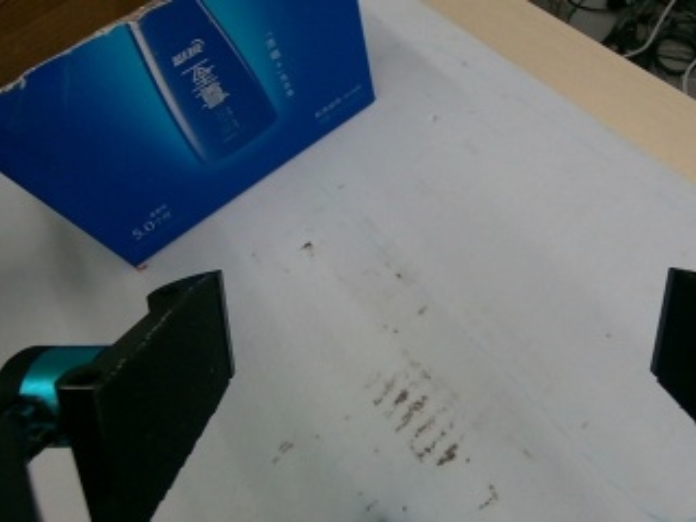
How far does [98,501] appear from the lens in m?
0.066

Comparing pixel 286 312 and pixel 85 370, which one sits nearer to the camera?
pixel 85 370

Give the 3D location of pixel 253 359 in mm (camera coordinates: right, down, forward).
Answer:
(-65, 69, 334)

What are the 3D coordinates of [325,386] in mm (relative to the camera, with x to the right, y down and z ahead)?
(-14, 83, 316)

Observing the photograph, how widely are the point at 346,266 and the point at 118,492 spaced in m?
0.288

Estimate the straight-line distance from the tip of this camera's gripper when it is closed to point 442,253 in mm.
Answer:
236

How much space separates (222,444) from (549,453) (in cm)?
20.4

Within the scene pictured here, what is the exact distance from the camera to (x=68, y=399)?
6.4 cm

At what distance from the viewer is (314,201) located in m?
0.384

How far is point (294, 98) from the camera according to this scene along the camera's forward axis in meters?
0.362

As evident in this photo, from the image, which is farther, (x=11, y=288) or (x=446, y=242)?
(x=11, y=288)

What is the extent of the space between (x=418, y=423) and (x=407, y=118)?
25.1cm

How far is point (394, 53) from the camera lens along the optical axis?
44.3 cm

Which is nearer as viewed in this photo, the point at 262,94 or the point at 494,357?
the point at 494,357

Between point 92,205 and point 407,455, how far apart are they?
0.261m

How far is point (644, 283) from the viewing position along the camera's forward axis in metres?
0.301

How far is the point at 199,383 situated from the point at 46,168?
264 millimetres

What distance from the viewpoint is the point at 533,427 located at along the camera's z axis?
278 millimetres

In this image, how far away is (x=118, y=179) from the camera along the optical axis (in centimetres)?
32.6

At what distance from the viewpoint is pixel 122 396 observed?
6.9 centimetres

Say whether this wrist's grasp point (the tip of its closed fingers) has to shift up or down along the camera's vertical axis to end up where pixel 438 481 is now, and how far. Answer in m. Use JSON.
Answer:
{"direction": "down", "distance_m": 0.123}

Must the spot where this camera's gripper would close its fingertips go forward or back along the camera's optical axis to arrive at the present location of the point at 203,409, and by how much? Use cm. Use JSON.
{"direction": "back", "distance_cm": 2.0}

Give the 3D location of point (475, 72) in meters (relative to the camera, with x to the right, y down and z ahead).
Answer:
(0.115, -0.169, 0.414)

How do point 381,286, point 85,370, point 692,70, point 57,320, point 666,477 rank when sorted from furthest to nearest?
point 692,70, point 57,320, point 381,286, point 666,477, point 85,370

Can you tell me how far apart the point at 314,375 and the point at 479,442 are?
115 millimetres

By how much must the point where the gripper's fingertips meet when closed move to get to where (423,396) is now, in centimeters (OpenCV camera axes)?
(3.0, 7.9, 18.9)

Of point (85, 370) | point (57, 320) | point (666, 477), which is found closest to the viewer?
point (85, 370)
